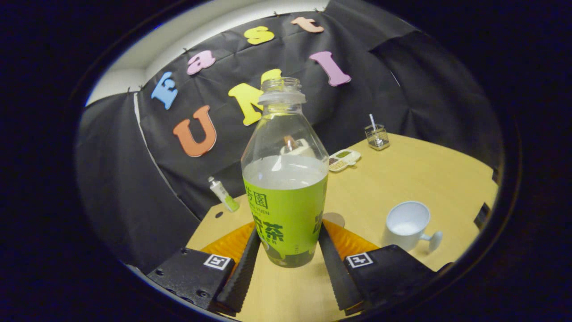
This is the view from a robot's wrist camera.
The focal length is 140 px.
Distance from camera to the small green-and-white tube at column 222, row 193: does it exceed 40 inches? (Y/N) N.
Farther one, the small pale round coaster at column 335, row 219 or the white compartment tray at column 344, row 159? The white compartment tray.
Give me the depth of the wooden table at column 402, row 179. 12.8 inches.
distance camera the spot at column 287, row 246 3.8 inches.
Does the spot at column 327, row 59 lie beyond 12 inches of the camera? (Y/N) Y.
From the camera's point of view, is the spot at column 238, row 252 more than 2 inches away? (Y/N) Y.
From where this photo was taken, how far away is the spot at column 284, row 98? 3.3 inches.
